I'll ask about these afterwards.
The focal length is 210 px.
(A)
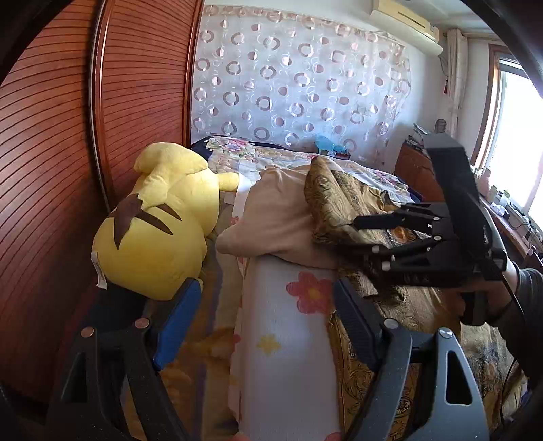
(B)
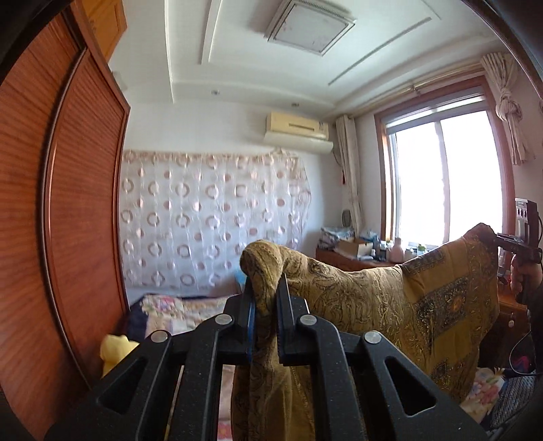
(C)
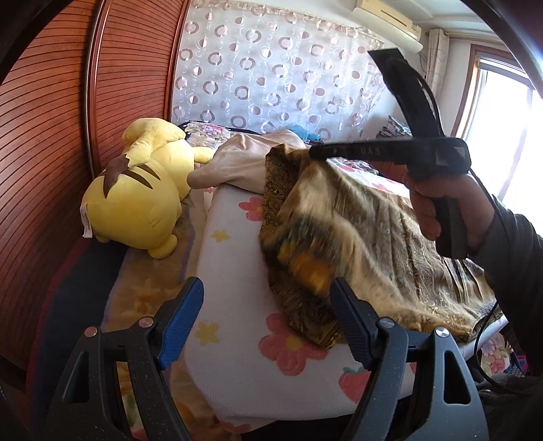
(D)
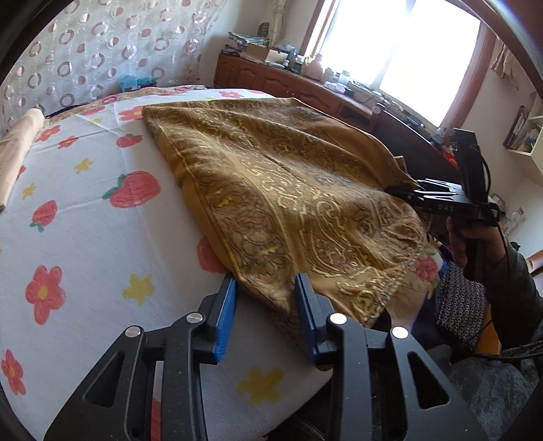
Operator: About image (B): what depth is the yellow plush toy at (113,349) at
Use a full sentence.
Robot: The yellow plush toy at (113,349) has a depth from the camera of 41.8 cm.
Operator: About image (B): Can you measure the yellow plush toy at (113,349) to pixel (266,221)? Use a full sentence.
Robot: The estimated distance from pixel (266,221) to the yellow plush toy at (113,349) is 188.7 cm.
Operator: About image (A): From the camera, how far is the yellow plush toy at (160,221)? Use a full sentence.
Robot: The depth at the yellow plush toy at (160,221) is 33.6 cm.
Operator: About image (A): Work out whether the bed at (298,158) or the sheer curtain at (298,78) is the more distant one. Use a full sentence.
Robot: Comparing the sheer curtain at (298,78) and the bed at (298,158), the more distant object is the sheer curtain.
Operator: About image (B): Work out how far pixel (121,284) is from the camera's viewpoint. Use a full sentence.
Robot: Pixel (121,284) sits 100.1 cm from the camera.
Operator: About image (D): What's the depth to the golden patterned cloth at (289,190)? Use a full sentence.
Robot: From where the picture was taken, the golden patterned cloth at (289,190) is about 16.6 cm away.
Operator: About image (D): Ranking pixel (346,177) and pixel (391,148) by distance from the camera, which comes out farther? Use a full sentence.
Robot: Of pixel (346,177) and pixel (391,148), the more remote from the camera is pixel (391,148).
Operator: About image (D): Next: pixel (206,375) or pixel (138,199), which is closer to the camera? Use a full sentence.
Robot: Looking at pixel (206,375) and pixel (138,199), the camera sits closer to pixel (206,375).
